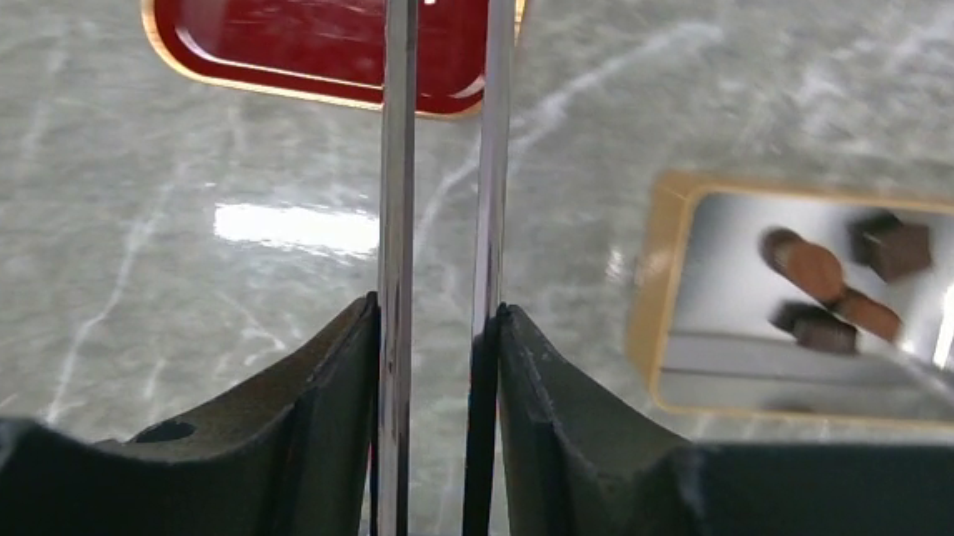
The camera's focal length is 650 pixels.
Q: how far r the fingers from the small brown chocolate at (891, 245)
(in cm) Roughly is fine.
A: 30 centimeters
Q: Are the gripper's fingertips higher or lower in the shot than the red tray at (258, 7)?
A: Lower
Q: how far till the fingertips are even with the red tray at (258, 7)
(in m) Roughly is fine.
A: 0.20 meters
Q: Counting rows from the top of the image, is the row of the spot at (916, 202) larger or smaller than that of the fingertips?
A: Smaller
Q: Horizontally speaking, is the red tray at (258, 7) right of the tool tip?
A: Nope
